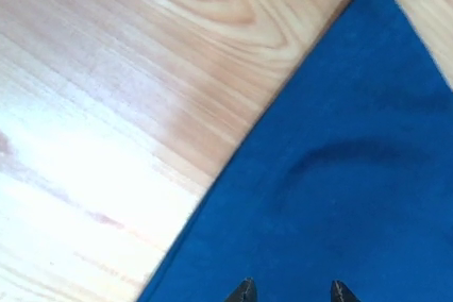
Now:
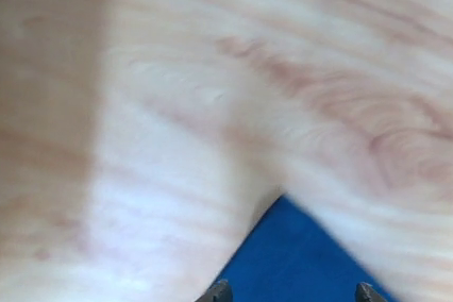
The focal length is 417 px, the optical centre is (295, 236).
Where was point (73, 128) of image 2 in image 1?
out of view
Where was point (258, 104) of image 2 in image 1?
out of view
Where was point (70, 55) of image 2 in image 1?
out of view
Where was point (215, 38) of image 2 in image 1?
out of view
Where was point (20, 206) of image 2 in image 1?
out of view
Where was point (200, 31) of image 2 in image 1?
out of view
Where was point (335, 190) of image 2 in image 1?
out of view
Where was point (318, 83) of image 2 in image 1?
out of view
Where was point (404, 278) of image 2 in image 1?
out of view
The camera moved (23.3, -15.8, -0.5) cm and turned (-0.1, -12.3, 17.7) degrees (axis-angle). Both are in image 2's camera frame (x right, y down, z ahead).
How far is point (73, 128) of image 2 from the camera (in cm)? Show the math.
In image 1: out of view, so can't triangulate
Depth by eye ≈ 19.2 cm
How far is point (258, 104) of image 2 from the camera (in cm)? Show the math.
In image 1: out of view, so can't triangulate
Depth by eye ≈ 20.0 cm
